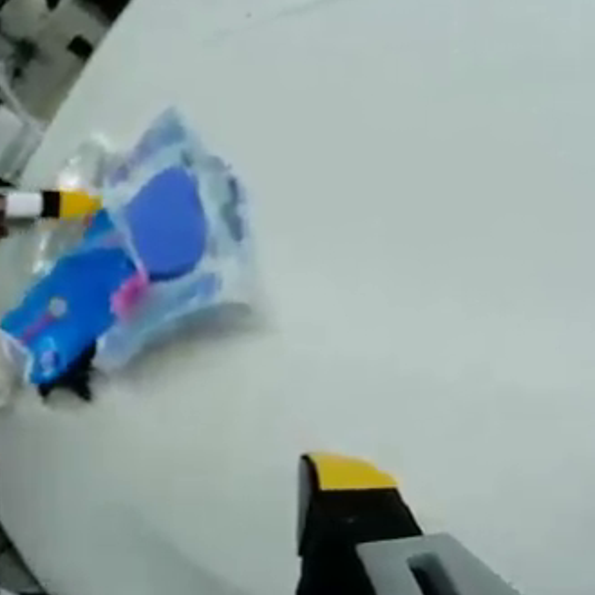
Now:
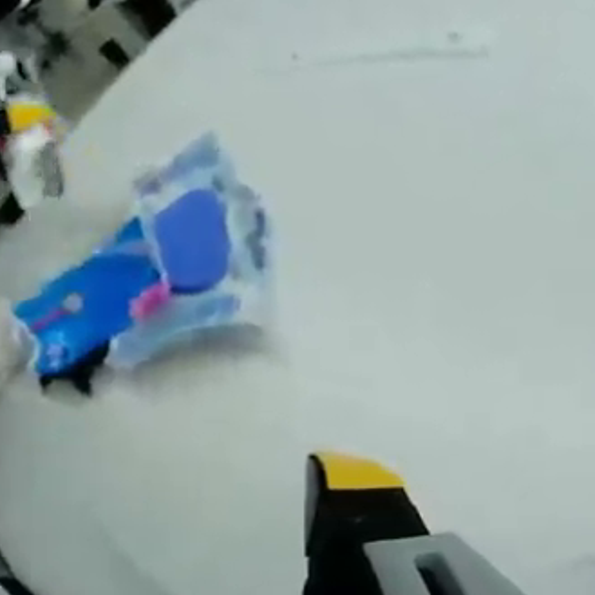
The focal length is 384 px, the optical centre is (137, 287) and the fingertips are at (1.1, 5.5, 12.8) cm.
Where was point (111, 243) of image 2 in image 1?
[82, 240]
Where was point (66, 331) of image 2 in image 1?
[55, 337]
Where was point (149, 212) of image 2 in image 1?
[120, 201]
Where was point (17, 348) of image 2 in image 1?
[9, 361]
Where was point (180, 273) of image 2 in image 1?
[157, 259]
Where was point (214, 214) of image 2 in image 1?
[186, 191]
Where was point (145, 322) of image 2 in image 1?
[128, 316]
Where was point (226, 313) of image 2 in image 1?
[208, 294]
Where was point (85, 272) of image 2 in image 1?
[64, 273]
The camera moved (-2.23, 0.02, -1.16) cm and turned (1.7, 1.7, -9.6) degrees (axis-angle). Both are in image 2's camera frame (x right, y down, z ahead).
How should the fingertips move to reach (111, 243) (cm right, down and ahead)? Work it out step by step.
In image 1: (82, 240)
Lens distortion: small
With the camera's turn undone = (82, 240) rotated by (-1.7, -1.7, 9.6) degrees = (78, 242)
Disparity in x = 78 − 111 = -33 px
Pixels from centre = 78 − 137 = -59 px
Depth = (focal length × move right − pixels from centre × move ahead) ÷ disparity = (384 × (-2.23) − (-59) × (-1.16)) ÷ (-33) = (-856.32 − 68.44) ÷ (-33) = -924.76 ÷ (-33) = 28.0 cm
Right of the camera = (x − centre x) × depth ÷ focal length = (111 − 137) × 28.0 ÷ 384 = -1.9 cm
Down from the camera = (y − centre y) × depth ÷ focal length = (243 − 287) × 28.0 ÷ 384 = -3.2 cm
From the fingertips = (right, down, depth) − fingertips = (-1.9, -3.2, 28.0) − (1.1, 5.5, 12.8) = (-3.0, -8.7, 15.2) cm
Would the fingertips close on that exact spot? no
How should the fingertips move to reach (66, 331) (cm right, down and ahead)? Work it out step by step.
In image 1: (55, 337)
Lens distortion: small
With the camera's turn undone = (55, 337) rotated by (-1.7, -1.7, 9.6) degrees = (34, 333)
Disparity in x = 34 − 66 = -32 px
Pixels from centre = 34 − 137 = -103 px
Depth = (focal length × move right − pixels from centre × move ahead) ÷ disparity = (384 × (-2.23) − (-103) × (-1.16)) ÷ (-32) = (-856.32 − 119.48) ÷ (-32) = -975.8 ÷ (-32) = 30.5 cm
Right of the camera ≈ -5.8 cm
Down from the camera ≈ 3.6 cm
From the fingertips = (right, down, depth) − fingertips = (-5.8, 3.6, 30.5) − (1.1, 5.5, 12.8) = (-6.9, -1.9, 17.7) cm
Would the fingertips close on that exact spot? no
